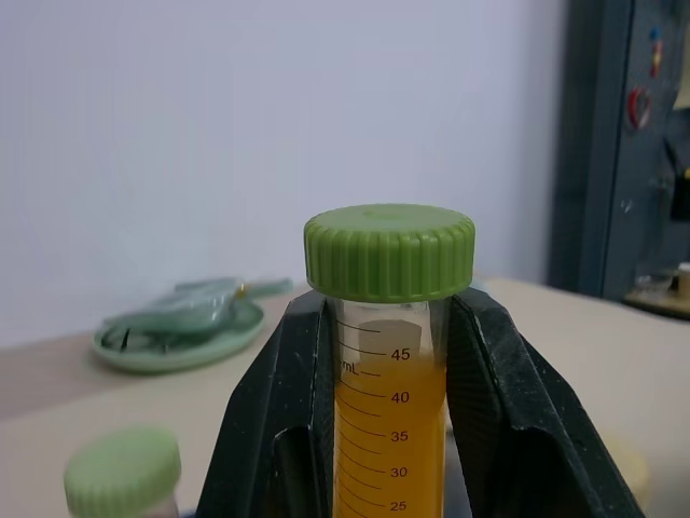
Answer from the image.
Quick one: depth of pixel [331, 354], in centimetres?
Close to 8.9 centimetres.
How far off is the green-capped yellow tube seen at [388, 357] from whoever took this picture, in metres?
It's roughly 0.084 metres from the lens.
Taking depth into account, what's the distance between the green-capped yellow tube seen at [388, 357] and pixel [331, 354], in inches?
About 0.5 inches apart.
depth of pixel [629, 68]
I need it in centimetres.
About 101.4 centimetres.
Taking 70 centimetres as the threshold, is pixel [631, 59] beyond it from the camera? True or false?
true
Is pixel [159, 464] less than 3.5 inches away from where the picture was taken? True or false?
false
